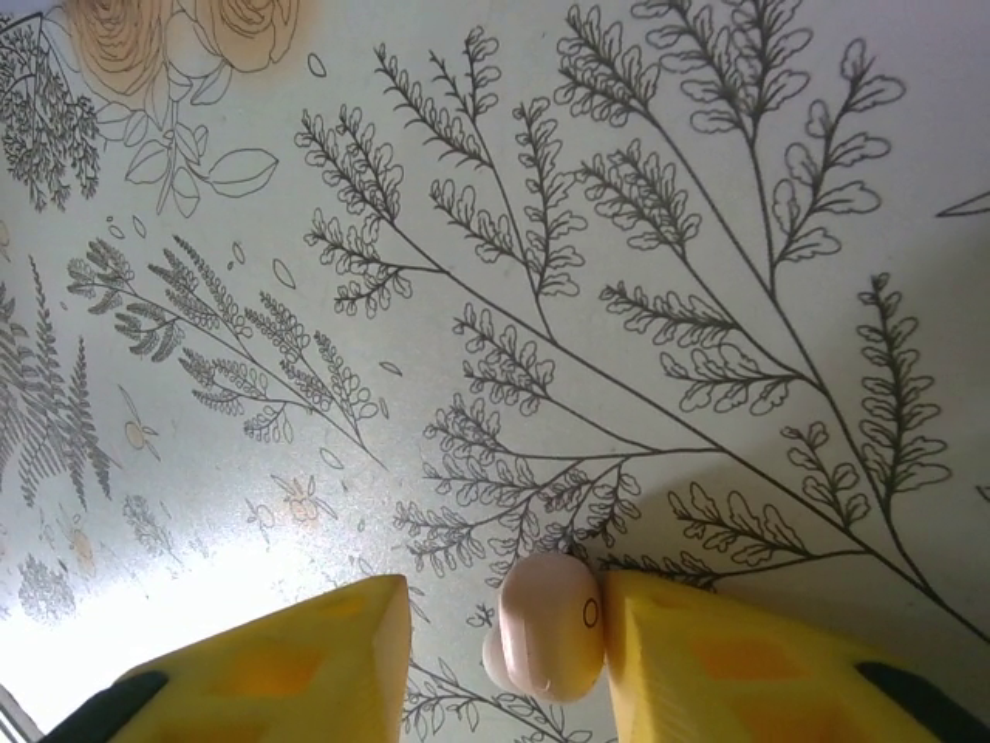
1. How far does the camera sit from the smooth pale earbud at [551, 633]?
87 mm from the camera.
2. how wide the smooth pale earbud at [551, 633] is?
Probably around 16 mm.
